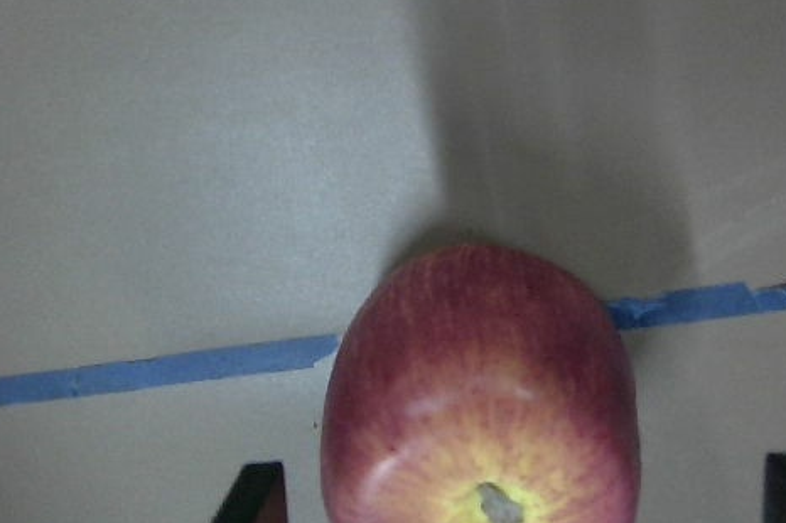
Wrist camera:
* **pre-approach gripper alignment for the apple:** left 0.8 cm, then up 1.4 cm
